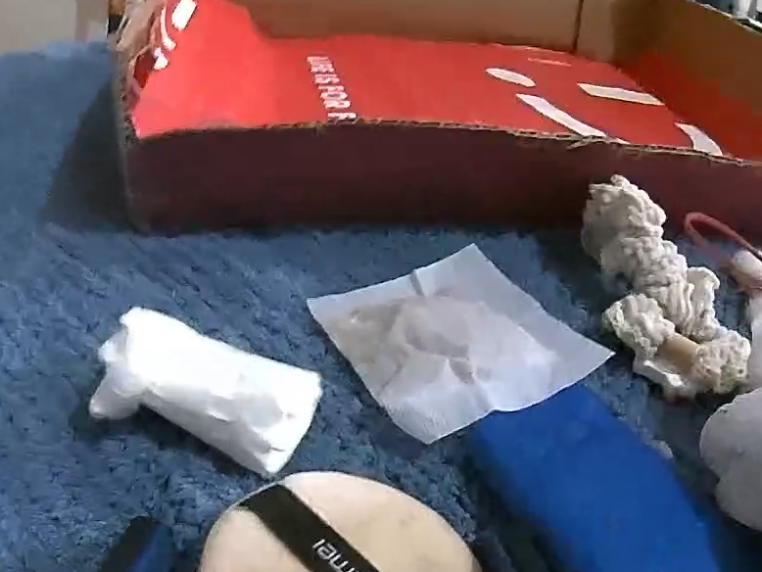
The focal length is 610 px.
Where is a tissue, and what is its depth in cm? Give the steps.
Location: (249, 404)
Edges: (99, 355), (308, 427)
Size in pixels = √((308 - 99)² + (427 - 355)²) = 221 px
Physical size ≈ 4.6 cm
Distance from the camera = focal length × physical size / size in pixels = 610 × 4.6 / 221 = 12.7 cm
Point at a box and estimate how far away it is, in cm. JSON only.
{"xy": [434, 41], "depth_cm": 37.4}
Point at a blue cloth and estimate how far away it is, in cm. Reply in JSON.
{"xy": [613, 514], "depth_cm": 11.0}
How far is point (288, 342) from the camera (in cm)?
15.5
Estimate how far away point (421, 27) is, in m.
0.37
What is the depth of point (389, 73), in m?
0.31
